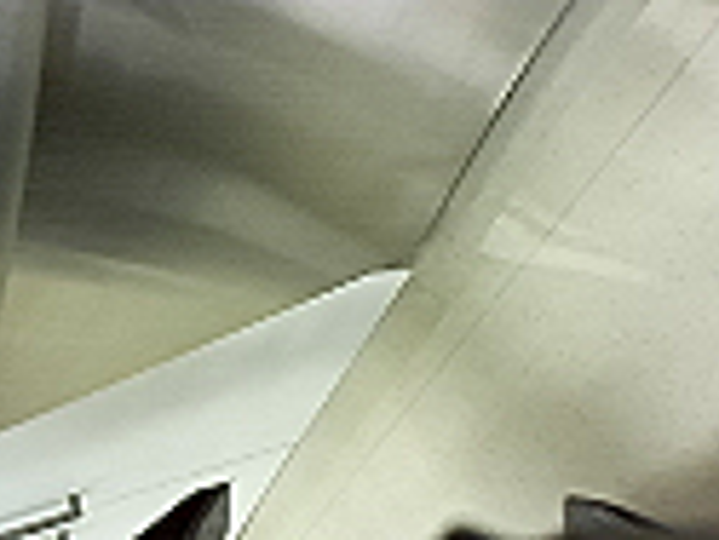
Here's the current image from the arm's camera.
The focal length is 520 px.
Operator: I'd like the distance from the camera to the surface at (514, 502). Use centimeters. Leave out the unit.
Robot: 84
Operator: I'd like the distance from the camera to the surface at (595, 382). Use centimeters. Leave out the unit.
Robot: 76
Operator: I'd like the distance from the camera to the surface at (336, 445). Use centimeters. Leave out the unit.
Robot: 112
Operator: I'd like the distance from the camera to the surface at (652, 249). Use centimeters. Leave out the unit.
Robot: 71
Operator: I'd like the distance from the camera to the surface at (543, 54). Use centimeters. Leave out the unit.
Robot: 69
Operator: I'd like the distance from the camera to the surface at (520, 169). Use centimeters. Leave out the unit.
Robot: 80
